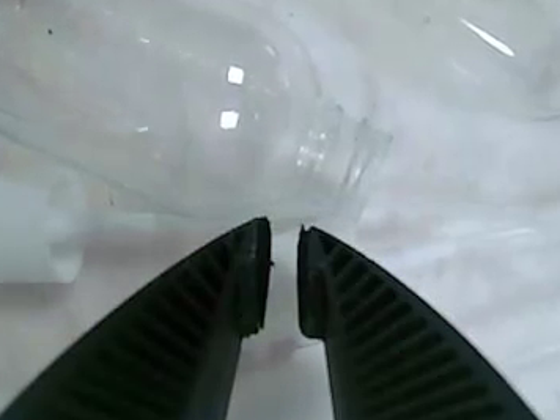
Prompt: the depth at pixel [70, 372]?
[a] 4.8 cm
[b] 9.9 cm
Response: b

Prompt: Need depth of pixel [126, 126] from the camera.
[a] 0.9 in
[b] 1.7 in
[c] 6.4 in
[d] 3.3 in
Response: c

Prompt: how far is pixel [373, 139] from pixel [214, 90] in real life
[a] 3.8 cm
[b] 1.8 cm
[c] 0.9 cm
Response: a

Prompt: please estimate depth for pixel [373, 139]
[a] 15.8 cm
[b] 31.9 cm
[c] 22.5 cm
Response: a

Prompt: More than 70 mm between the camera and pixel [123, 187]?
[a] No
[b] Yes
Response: b

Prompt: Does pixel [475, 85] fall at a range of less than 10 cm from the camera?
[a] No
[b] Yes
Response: a

